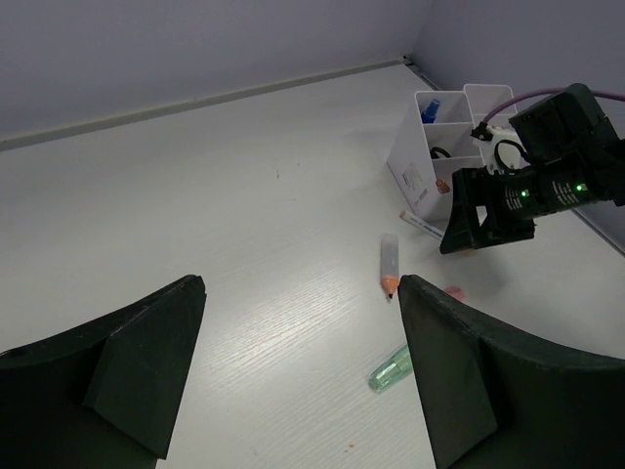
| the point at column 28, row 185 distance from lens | 0.495m |
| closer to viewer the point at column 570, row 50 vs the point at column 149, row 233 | The point at column 149, row 233 |
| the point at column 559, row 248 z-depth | 0.629m |
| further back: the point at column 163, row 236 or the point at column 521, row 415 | The point at column 163, row 236 |
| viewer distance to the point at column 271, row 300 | 0.472m |
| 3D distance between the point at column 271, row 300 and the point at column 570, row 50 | 0.668m |
